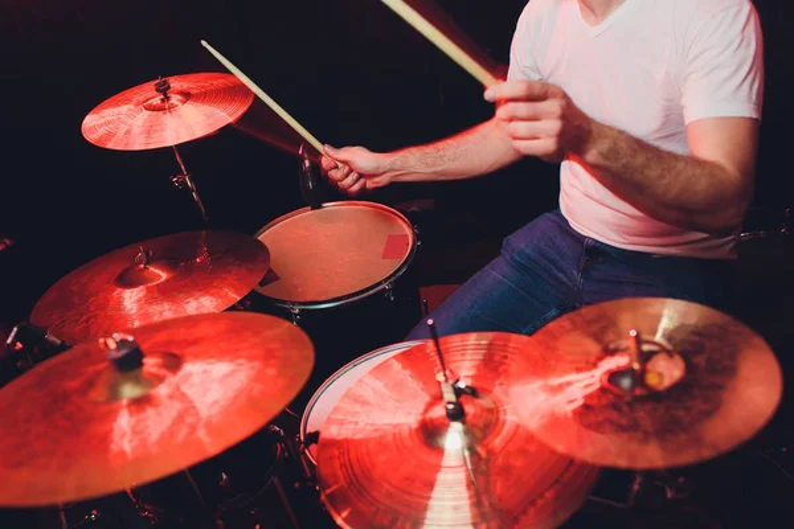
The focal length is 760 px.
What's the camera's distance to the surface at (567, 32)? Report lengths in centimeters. 133.8 centimeters
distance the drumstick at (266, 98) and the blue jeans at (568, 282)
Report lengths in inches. 24.4 inches
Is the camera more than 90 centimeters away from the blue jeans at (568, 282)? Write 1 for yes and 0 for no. 1
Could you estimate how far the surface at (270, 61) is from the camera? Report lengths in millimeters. 2037 millimeters
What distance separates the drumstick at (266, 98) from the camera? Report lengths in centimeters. 130.4 centimeters
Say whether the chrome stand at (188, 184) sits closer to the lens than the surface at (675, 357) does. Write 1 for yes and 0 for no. 0
